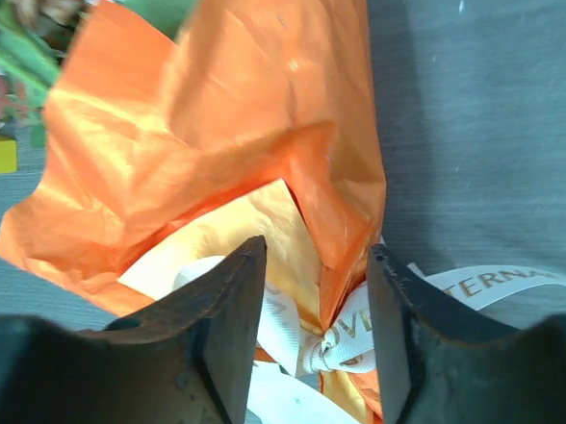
Does 10 cm of forward motion overshoot the orange paper at (217, 112), in terms of where the gripper's fingertips end up?
Yes.

To open up space between the gripper and the orange paper at (217, 112), which way should the gripper move sideways?
Right.

